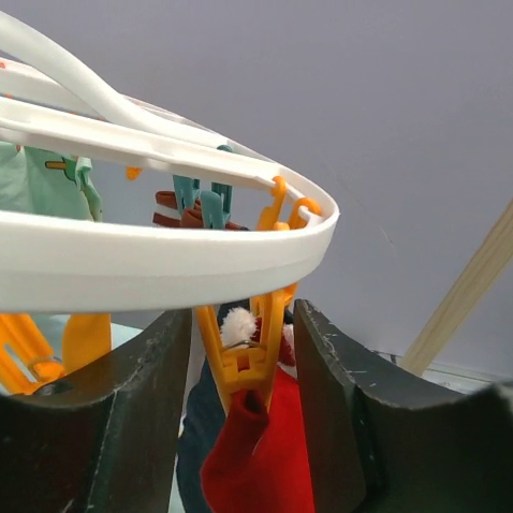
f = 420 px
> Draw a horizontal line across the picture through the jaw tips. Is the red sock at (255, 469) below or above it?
below
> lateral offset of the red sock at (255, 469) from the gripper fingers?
0.006 metres right
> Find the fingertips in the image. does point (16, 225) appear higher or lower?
higher
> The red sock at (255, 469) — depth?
0.148 metres
